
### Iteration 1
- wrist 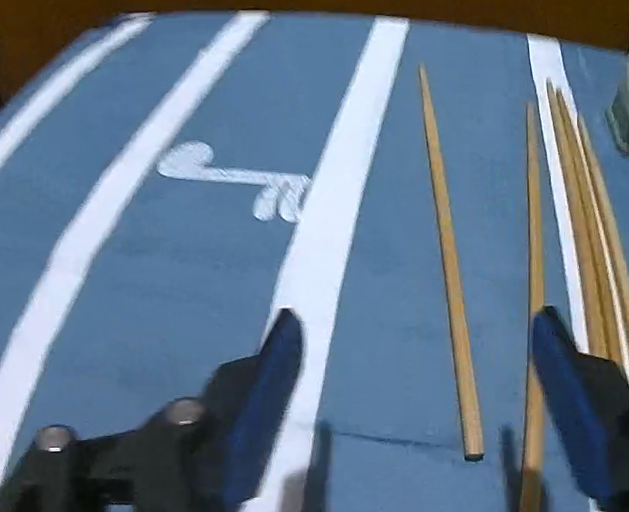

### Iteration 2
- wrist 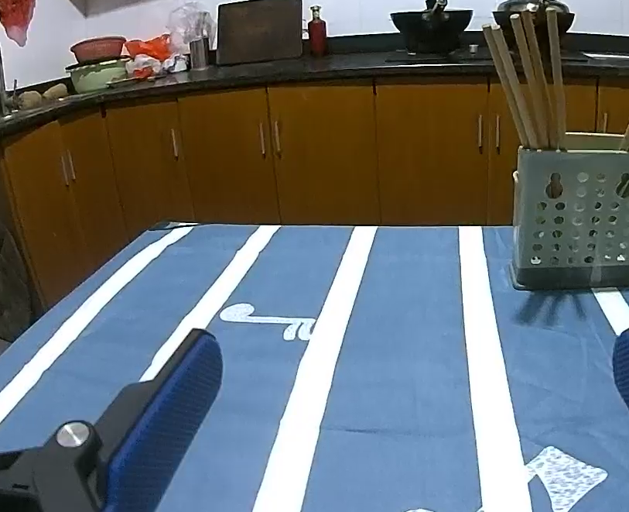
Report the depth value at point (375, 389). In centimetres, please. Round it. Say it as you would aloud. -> thirty-four centimetres
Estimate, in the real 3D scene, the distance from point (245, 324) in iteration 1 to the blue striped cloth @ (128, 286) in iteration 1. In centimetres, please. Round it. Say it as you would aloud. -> seven centimetres
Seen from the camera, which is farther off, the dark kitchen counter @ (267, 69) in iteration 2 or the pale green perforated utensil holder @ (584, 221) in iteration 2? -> the dark kitchen counter
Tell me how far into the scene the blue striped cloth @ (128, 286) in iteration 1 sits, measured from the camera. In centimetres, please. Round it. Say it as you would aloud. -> twenty-two centimetres
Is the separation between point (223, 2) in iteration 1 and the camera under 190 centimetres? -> yes
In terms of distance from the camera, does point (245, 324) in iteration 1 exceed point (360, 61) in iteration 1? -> no
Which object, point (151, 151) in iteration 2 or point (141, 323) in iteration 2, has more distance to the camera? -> point (151, 151) in iteration 2
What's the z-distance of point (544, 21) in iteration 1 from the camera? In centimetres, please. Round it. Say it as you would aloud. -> one hundred nineteen centimetres
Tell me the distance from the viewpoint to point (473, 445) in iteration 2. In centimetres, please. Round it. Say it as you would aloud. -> twenty-seven centimetres
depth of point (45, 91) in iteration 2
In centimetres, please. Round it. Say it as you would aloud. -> two hundred five centimetres
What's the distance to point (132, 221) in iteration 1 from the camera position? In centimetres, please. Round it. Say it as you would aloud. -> twenty-five centimetres
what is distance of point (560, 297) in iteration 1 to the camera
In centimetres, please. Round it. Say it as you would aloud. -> nineteen centimetres
